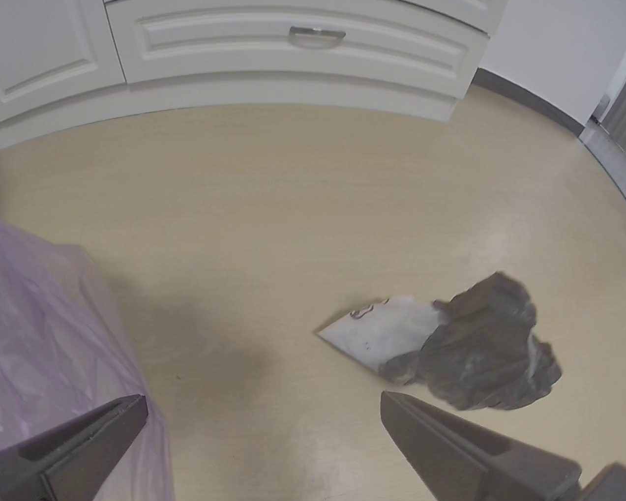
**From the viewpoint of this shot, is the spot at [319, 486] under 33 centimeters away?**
Yes.

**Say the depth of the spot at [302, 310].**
28.4 centimeters.

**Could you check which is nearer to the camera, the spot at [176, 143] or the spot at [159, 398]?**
The spot at [159, 398].

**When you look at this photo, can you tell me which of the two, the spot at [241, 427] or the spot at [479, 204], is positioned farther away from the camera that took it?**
The spot at [479, 204].

